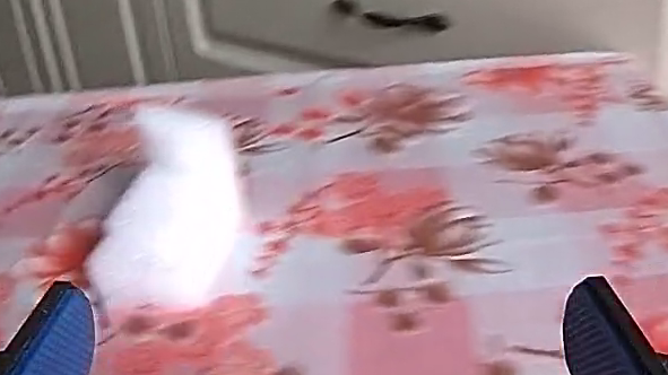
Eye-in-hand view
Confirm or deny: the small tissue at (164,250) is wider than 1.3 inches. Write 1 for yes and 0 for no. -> 1
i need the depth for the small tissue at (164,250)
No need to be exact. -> 12 inches
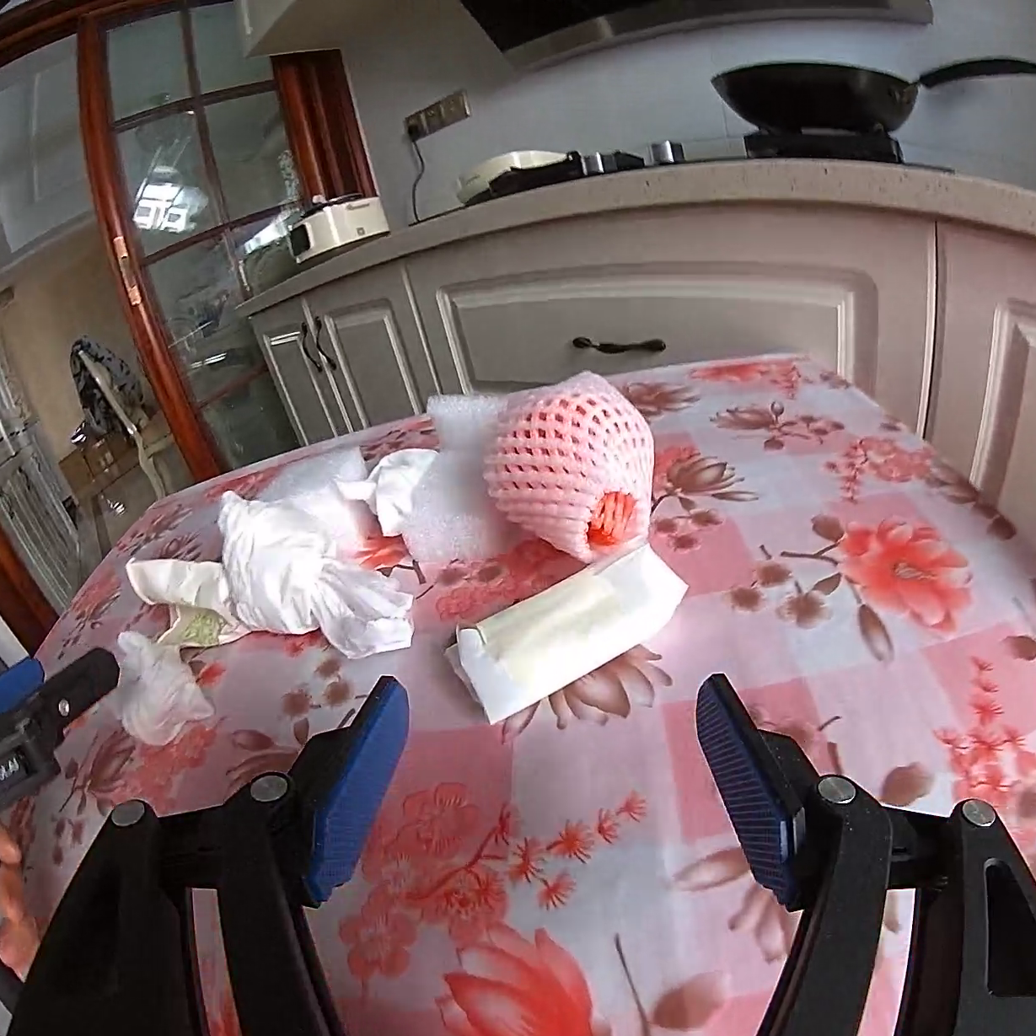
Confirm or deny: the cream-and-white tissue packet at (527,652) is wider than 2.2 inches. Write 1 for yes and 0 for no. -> 0
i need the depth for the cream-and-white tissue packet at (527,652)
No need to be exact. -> 8 inches
